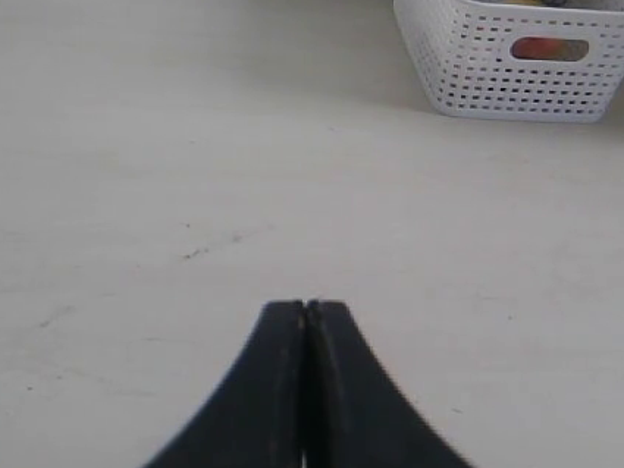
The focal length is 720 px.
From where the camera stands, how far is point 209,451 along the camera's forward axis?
0.076 meters

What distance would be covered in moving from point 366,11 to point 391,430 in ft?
1.961

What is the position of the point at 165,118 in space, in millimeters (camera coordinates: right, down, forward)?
(-97, -76, 470)

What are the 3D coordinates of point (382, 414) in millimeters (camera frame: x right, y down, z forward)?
(8, 20, 84)

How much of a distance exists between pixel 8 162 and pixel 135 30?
0.620 ft

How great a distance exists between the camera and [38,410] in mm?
302

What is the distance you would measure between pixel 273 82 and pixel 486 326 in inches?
9.82

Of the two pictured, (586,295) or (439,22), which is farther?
(439,22)

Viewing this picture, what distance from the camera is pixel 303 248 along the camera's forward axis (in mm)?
390

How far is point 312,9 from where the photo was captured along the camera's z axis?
626mm

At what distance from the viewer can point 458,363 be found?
343 millimetres

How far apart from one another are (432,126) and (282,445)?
438 mm

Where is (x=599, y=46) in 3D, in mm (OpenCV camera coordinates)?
(191, -125, 476)

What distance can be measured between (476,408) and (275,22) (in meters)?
0.386

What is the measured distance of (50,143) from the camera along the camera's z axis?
0.437 m

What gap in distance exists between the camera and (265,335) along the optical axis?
0.103m

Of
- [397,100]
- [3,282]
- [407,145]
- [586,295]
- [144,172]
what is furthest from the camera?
[397,100]

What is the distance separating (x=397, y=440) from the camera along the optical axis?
7.9cm

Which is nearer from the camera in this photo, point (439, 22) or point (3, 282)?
point (3, 282)

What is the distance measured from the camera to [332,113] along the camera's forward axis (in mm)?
496

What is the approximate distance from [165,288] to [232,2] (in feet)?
1.144

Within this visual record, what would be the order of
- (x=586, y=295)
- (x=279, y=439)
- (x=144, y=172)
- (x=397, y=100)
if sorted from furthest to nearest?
(x=397, y=100) → (x=144, y=172) → (x=586, y=295) → (x=279, y=439)

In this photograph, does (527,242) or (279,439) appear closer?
(279,439)
